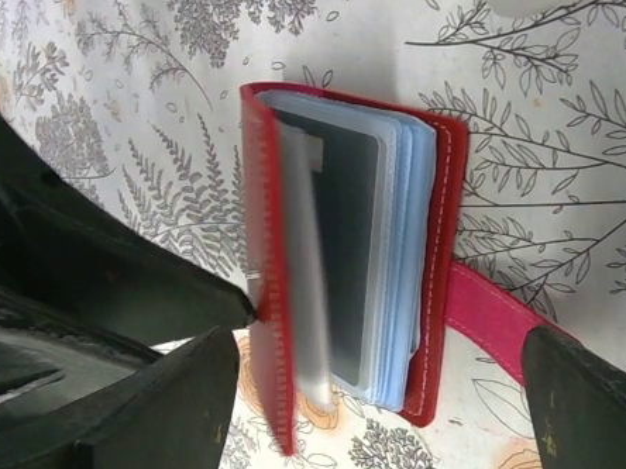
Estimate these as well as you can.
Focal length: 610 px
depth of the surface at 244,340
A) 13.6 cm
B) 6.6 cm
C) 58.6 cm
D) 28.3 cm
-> D
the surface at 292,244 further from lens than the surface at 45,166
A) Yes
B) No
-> B
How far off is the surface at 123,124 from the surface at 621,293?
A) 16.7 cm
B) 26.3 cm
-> B
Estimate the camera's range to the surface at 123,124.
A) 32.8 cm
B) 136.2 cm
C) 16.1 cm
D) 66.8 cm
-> A
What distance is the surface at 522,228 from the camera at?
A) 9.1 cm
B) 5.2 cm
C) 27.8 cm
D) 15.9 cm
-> D
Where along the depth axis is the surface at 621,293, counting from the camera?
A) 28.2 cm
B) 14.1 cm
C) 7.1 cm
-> B
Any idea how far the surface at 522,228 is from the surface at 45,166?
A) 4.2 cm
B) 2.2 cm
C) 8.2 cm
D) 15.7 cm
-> D
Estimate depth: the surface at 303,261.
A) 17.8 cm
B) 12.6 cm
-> A
